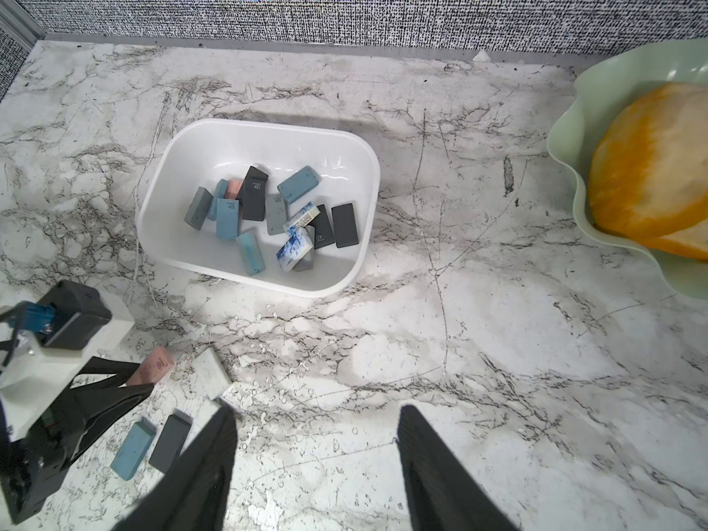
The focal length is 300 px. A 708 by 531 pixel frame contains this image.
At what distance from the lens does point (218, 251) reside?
1.136ft

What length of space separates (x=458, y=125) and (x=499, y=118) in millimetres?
46

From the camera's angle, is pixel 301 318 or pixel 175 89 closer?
pixel 301 318

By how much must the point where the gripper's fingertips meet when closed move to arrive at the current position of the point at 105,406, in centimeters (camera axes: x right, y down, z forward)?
(-18.1, 5.4, 11.4)

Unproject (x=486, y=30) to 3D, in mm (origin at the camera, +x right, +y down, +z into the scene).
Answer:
(157, -266, 377)

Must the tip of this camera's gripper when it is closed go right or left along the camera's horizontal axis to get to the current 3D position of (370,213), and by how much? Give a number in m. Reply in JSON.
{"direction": "right", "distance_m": 0.024}

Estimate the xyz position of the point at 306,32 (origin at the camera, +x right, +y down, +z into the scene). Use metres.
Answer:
(-0.069, -0.307, 0.407)

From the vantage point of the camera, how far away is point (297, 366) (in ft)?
1.024

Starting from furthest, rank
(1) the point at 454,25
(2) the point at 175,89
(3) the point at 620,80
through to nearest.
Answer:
(2) the point at 175,89 > (1) the point at 454,25 > (3) the point at 620,80

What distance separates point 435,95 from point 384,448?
384 millimetres

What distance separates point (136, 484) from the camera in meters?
0.287

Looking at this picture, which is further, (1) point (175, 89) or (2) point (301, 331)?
(1) point (175, 89)

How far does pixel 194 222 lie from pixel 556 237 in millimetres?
402

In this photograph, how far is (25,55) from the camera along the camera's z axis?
0.469 m

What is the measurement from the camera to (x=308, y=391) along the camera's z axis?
305 mm

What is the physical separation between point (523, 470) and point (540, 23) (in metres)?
0.438

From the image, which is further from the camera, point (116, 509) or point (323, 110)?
point (323, 110)

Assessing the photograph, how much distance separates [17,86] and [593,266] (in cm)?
90.8

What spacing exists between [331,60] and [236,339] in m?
0.379

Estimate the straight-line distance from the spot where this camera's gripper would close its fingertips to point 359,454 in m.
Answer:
0.227

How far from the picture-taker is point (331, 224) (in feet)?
1.140

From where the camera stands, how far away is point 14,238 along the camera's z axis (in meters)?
0.374

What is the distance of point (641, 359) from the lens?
302mm

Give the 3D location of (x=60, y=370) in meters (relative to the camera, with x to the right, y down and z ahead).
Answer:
(-0.193, 0.065, 0.175)

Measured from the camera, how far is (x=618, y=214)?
28.3 cm

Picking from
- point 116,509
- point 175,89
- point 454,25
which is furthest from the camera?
point 175,89

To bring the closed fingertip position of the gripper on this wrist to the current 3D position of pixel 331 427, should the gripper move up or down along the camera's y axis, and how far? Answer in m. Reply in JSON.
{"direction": "down", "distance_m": 0.100}
